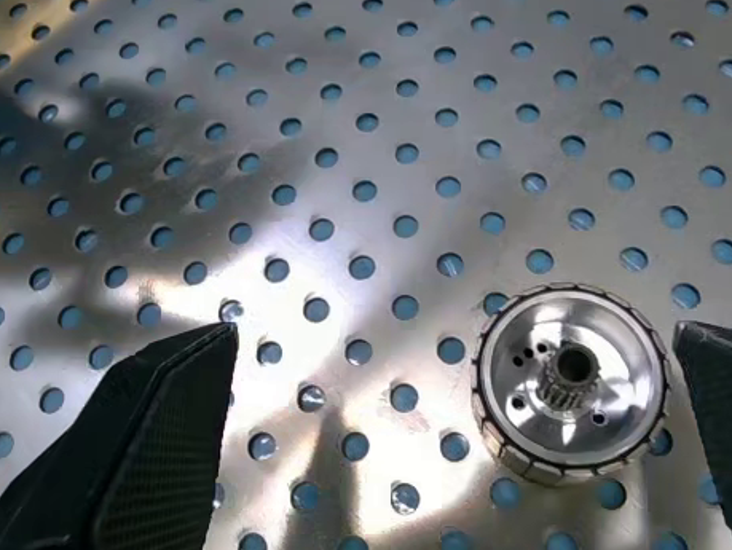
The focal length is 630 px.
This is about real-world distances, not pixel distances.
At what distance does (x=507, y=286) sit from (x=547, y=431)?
0.041m

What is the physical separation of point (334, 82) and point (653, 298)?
11.9cm

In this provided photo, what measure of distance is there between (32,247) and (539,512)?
16.5 centimetres

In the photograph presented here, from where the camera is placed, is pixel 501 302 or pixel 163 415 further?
pixel 501 302

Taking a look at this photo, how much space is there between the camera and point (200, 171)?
0.200 meters

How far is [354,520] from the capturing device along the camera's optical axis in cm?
15.2

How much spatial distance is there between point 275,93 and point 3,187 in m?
0.094

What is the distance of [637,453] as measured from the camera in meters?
0.147

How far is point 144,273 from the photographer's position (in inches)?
7.39

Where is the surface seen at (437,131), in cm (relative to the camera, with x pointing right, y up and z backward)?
(2.2, 4.5, -19.5)

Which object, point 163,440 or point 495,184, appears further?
point 495,184

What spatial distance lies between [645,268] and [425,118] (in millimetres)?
80

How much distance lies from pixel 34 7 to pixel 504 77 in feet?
0.595

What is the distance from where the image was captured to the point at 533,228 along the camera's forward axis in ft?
0.582

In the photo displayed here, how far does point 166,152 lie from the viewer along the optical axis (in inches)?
8.07

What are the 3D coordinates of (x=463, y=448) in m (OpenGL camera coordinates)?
(0.025, -0.044, -0.159)

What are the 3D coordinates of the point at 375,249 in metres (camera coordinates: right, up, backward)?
(0.003, 0.007, -0.181)

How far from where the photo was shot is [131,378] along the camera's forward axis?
0.079 m

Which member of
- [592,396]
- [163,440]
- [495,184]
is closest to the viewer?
[163,440]

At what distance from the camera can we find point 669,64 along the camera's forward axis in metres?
0.195

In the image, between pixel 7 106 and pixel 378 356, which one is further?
pixel 7 106

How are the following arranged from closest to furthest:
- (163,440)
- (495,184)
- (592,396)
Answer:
(163,440)
(592,396)
(495,184)

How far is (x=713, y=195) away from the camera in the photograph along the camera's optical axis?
0.175m
